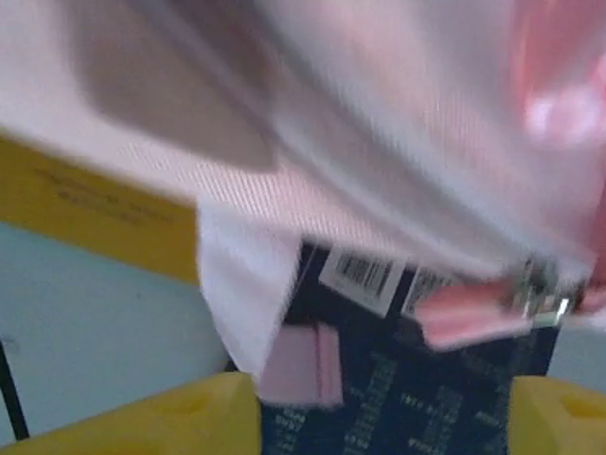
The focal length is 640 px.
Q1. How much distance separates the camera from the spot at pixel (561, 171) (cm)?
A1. 12.5

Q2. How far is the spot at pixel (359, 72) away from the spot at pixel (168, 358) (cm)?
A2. 16.2

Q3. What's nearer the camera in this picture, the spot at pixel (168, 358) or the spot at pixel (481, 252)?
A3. spot at pixel (481, 252)

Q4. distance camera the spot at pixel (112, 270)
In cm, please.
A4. 22.8

